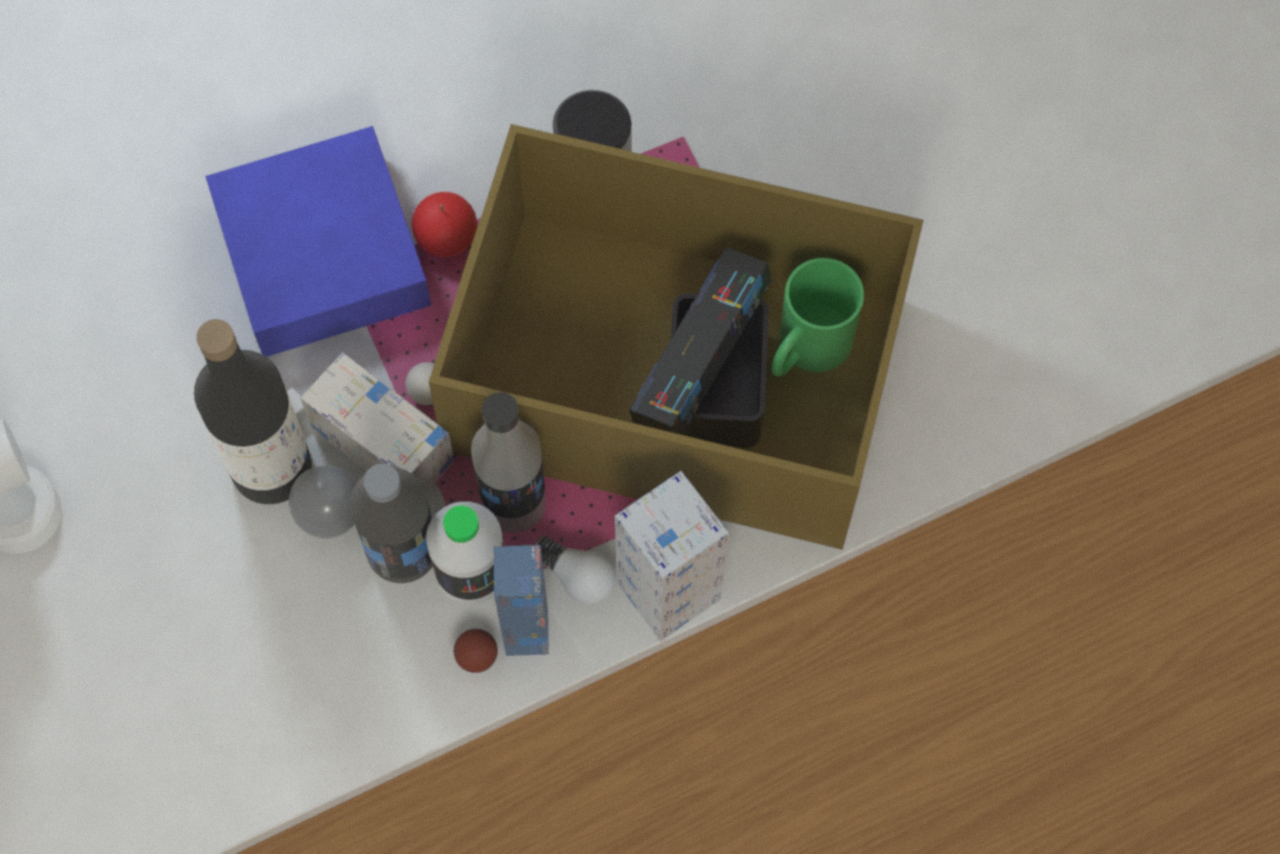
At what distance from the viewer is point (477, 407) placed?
6.452 ft

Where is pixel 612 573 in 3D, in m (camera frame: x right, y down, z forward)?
(-0.025, 0.131, 2.019)

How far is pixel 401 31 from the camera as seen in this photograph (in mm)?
2264

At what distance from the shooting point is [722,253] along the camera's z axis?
2.067 meters

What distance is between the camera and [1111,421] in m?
2.113

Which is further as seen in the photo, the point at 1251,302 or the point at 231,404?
the point at 1251,302

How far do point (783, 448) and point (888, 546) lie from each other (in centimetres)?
80.8

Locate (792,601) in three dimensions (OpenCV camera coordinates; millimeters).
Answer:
(192, 220, 2846)

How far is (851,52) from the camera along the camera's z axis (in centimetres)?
225.7

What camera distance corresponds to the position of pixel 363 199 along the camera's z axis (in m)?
2.128

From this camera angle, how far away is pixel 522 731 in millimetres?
2784

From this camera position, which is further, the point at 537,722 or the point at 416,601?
the point at 537,722

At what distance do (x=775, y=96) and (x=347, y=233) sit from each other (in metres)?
0.451

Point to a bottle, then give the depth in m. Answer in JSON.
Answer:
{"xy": [249, 416], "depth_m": 1.899}

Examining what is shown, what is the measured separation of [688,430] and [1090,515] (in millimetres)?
987

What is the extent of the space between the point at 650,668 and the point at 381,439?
2.882 feet

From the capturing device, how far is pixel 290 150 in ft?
7.045

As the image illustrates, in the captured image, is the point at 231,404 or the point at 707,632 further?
the point at 707,632
